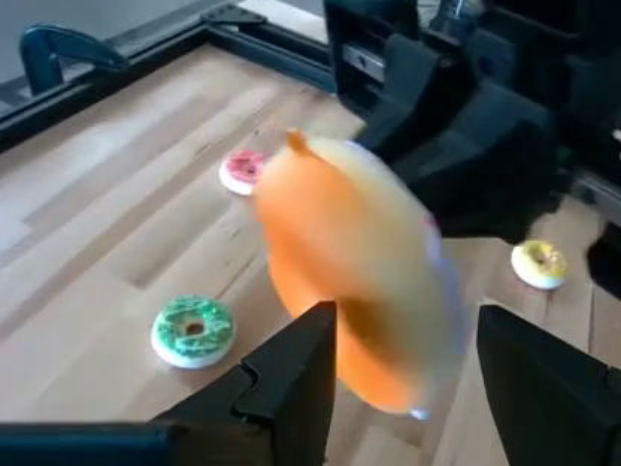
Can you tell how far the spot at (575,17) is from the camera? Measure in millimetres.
145mm.
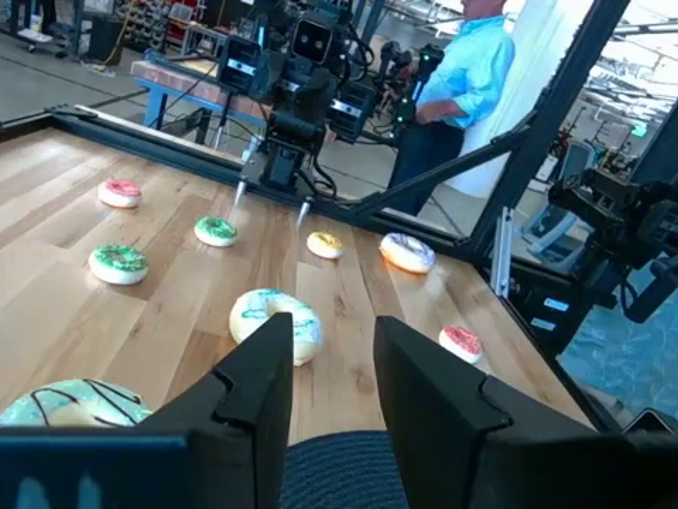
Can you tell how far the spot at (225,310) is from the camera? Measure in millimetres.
422mm.
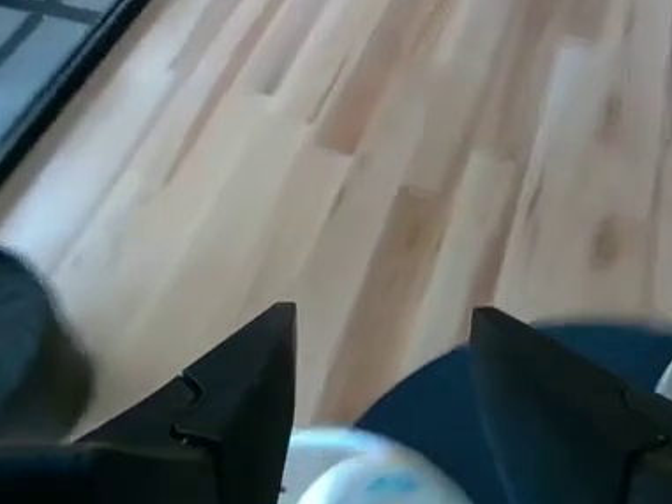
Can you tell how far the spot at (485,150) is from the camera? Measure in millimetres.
454mm.
